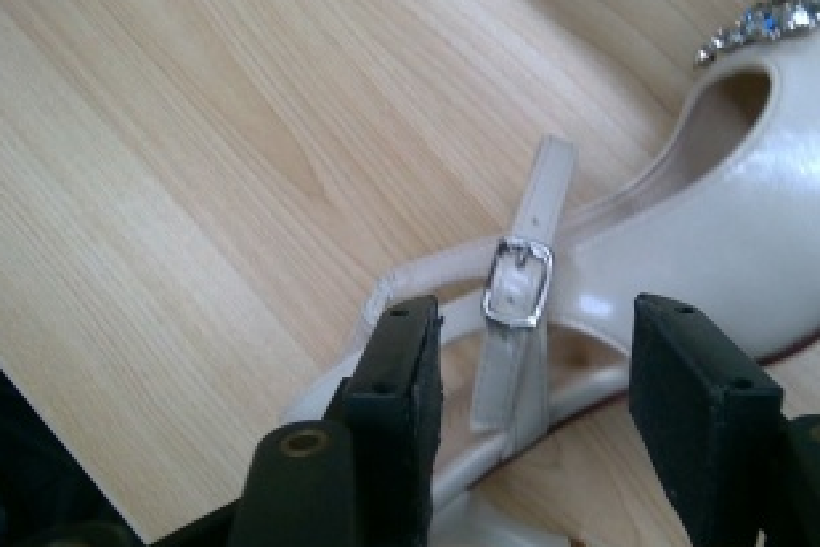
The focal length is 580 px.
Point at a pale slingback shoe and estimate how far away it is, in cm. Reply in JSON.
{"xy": [754, 227], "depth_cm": 13.8}
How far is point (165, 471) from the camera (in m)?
0.191
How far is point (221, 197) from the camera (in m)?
0.199
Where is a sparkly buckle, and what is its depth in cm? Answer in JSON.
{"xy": [516, 290], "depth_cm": 13.0}
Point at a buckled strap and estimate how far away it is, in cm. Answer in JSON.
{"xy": [513, 386], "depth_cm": 12.9}
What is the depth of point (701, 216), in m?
0.134
